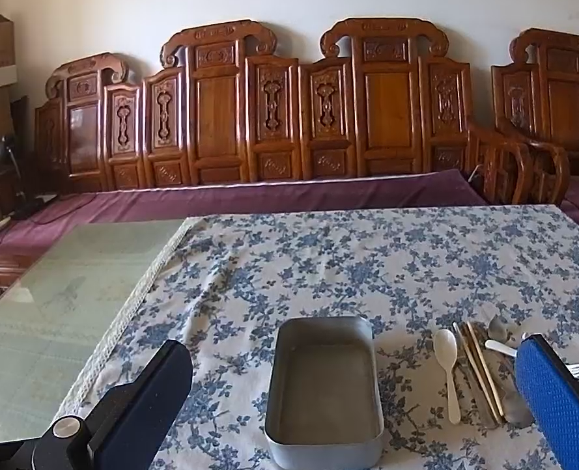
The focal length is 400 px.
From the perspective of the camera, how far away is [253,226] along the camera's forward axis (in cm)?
96.2

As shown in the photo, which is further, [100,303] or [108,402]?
[100,303]

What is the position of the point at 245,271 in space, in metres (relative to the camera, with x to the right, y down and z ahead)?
(-0.085, 0.070, 0.774)

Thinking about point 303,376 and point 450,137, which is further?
point 450,137

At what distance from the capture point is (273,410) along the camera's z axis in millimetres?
426

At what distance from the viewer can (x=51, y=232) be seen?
1.342m

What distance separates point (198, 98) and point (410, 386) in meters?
1.495

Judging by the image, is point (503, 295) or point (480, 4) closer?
point (503, 295)

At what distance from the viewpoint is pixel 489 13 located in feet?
4.454

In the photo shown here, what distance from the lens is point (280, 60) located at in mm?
1540

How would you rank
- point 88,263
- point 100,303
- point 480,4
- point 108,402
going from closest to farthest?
point 108,402 → point 100,303 → point 88,263 → point 480,4

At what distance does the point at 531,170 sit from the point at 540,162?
0.685 feet

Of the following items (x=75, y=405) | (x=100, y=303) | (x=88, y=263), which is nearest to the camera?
(x=75, y=405)

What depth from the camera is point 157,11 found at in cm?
155.0

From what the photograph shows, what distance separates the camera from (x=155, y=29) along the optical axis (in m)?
1.585

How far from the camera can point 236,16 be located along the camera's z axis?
152.8 centimetres

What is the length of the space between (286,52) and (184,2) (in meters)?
0.535

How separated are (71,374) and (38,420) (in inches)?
3.98

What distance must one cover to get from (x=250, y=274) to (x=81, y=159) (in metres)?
1.461

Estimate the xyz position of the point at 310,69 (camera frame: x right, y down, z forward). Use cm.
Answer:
(6.9, -67.1, 153.6)

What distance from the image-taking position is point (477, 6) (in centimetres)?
135.5

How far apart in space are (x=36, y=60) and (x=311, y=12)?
1.482 metres

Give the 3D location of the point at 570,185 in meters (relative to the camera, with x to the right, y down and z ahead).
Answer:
(1.088, -0.196, 1.276)
